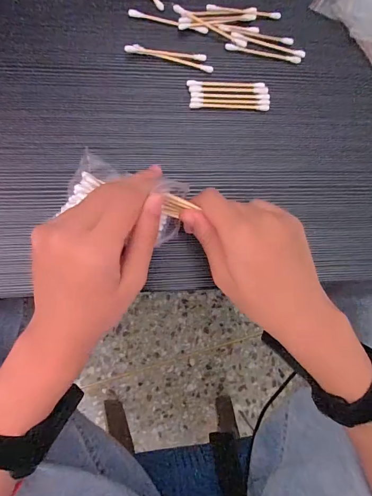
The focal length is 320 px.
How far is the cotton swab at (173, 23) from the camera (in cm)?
28.0
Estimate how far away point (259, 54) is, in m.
0.287
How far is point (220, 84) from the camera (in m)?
0.280
